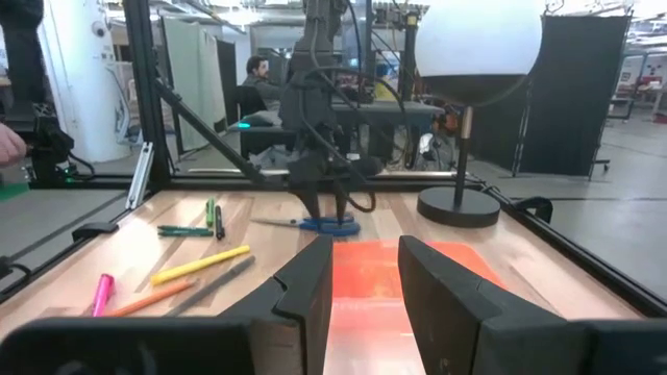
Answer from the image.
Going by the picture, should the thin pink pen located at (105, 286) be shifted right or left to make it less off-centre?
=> right
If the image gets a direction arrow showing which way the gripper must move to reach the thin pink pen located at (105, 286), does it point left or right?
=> left
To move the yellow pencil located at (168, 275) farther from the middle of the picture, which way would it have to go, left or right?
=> left
